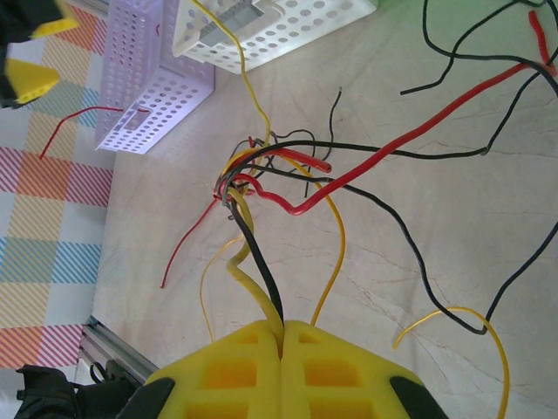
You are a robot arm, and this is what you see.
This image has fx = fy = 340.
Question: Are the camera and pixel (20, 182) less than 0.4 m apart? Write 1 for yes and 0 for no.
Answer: 0

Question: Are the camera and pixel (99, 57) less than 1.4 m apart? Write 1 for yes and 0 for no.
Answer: 1

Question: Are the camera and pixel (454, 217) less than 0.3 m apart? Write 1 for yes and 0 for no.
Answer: 1

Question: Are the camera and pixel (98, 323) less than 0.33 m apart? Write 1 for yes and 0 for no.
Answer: 0

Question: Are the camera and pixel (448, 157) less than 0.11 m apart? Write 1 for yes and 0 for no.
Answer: 0

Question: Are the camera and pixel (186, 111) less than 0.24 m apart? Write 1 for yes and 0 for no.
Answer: 0

